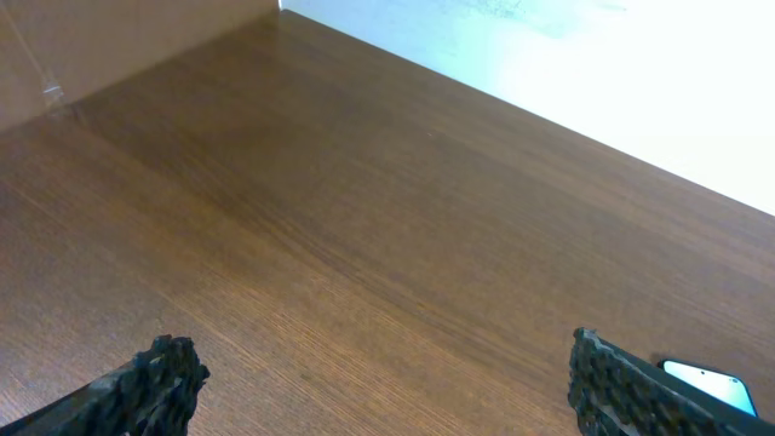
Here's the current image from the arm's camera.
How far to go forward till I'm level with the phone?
17.8 cm

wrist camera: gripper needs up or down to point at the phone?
down

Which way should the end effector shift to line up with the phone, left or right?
right

